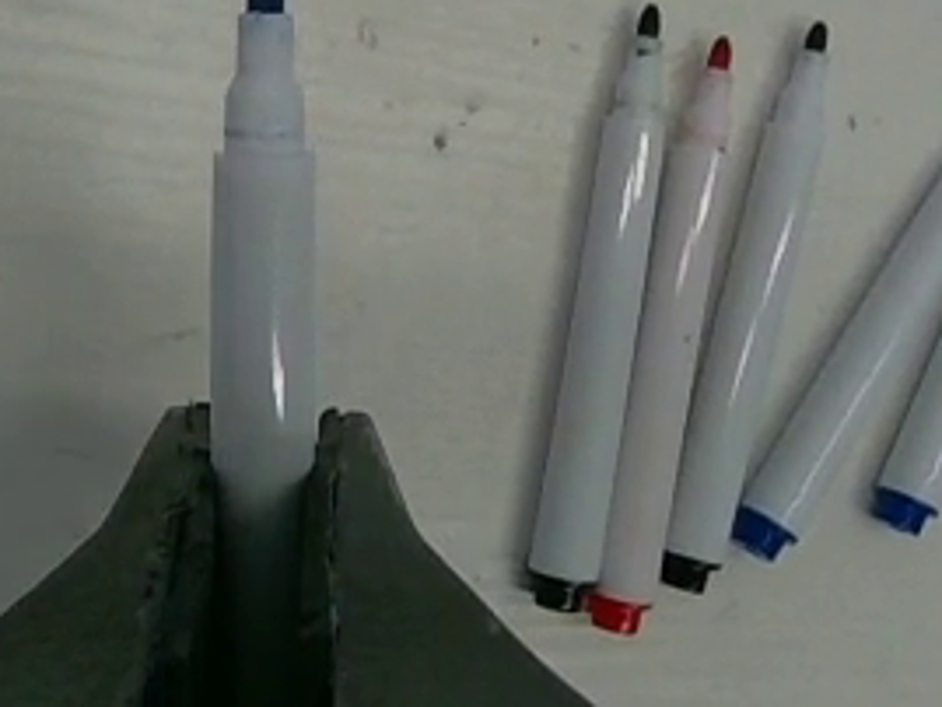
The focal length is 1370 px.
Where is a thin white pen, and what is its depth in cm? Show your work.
Pixel: (754, 299)
Edges: (686, 590), (814, 27)
Apparent size = sqrt((814 - 686)^2 + (590 - 27)^2) = 577 px
True size: about 8.8 cm
Depth = focal length * true size / apparent size = 1370 * 8.8 / 577 = 20.9 cm
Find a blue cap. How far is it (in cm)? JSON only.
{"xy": [754, 533], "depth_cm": 20.6}
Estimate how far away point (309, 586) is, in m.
0.097
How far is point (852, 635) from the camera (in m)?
0.217
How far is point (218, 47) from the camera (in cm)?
18.2
